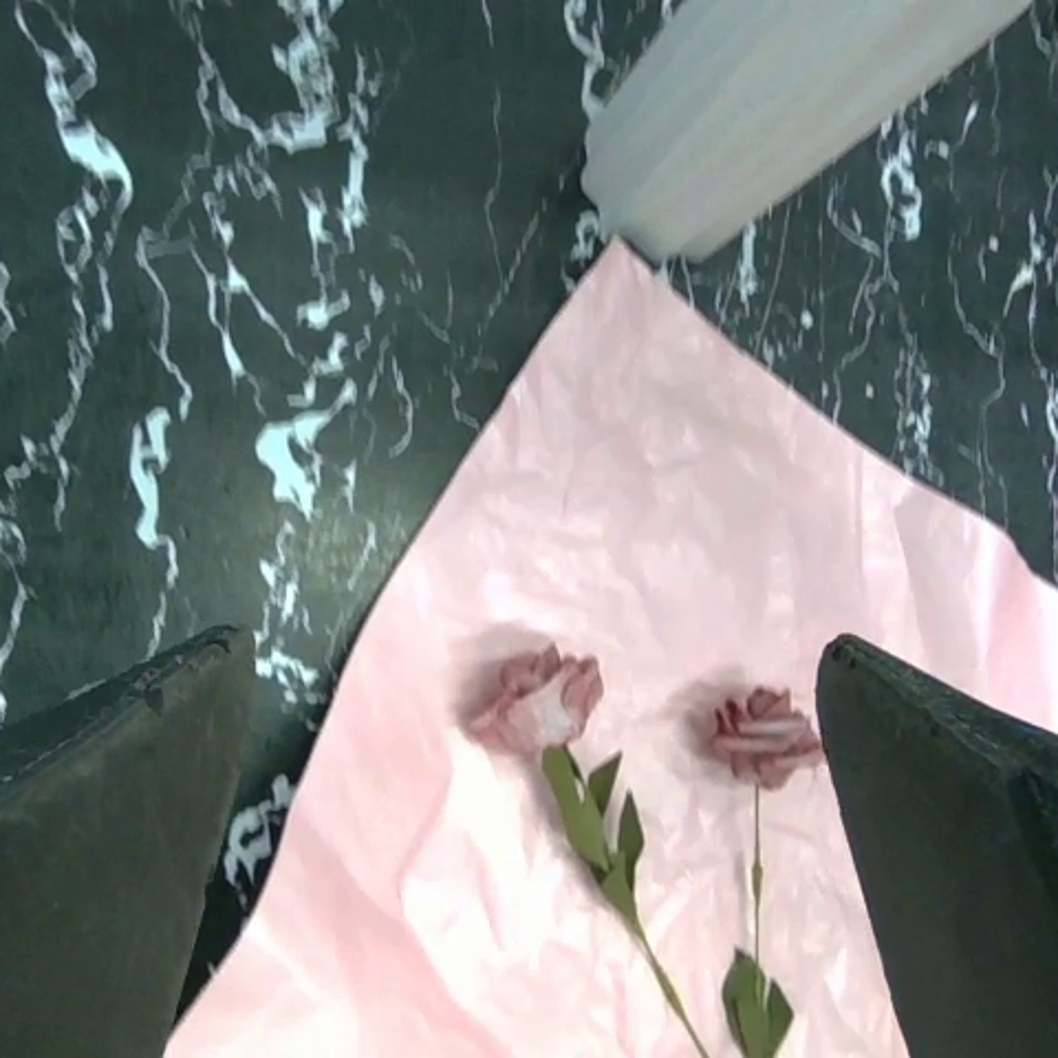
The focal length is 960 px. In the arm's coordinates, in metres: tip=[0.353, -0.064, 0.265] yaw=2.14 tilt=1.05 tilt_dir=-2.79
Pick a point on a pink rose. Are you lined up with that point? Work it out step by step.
Pink rose: pixel (547, 695)
Going straight down, the gripper lands at: (321, 661)
Gap right in the picture: about 0.080 m
Gap up in the picture: about -0.013 m
Picture right, in the arm's axes = (cos(yaw), sin(yaw)) = (cos(2.14), sin(2.14)) = (-0.539, 0.842)
Picture up, in the arm's axes = (-sin(yaw), cos(yaw)) = (-0.842, -0.539)
Move = gap right * picture right + gap up * picture up = 0.080 * (-0.539, 0.842) + (-0.013) * (-0.842, -0.539) = (-0.032, 0.074) m
Target = tip + move = (0.353, -0.064) + (-0.032, 0.074) = (0.321, 0.010) m
Distance to move = sqrt((-0.032)^2 + 0.074^2) = 0.081 m
Lined up (within 0.02 m)? 0.081 >= 0.02, so no
